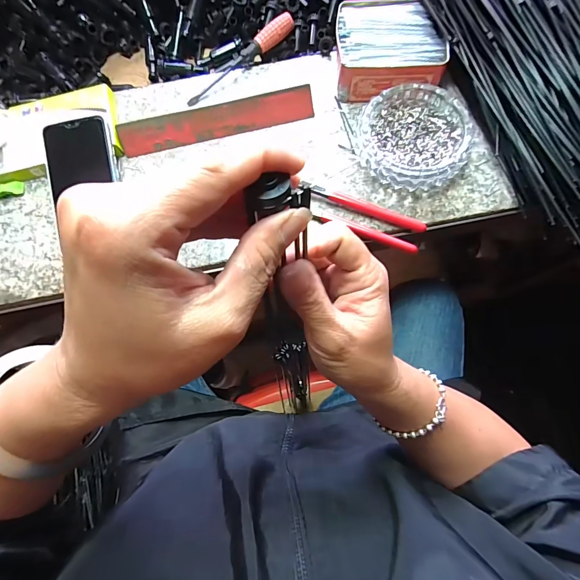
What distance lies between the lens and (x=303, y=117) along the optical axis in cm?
41.8

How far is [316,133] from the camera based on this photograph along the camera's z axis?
416 mm

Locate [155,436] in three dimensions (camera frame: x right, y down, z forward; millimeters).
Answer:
(-182, 197, 463)

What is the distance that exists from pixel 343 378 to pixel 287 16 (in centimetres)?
45.6

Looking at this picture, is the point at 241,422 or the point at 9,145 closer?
the point at 241,422

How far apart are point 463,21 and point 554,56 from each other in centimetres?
10.3

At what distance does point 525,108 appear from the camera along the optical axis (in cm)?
35.1

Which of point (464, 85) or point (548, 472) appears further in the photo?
point (464, 85)

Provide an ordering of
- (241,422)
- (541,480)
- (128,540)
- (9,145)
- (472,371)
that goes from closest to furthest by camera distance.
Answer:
(128,540) → (541,480) → (241,422) → (9,145) → (472,371)

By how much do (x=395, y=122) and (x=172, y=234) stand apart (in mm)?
369

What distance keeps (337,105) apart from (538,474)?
0.422m

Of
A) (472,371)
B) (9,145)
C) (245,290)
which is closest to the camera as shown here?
(245,290)

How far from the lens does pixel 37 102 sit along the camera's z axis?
1.374 feet

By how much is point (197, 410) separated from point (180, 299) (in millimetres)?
387

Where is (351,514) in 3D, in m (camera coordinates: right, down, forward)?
(0.045, 0.165, 0.251)

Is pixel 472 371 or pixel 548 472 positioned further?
pixel 472 371

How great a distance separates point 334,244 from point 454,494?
0.748ft

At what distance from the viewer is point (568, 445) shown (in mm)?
916

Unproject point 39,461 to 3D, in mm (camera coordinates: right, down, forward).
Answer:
(-124, 85, 169)

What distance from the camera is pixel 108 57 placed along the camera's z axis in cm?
49.1

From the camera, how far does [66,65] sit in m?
0.457

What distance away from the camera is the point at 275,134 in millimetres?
416

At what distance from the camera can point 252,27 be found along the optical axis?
0.455 m
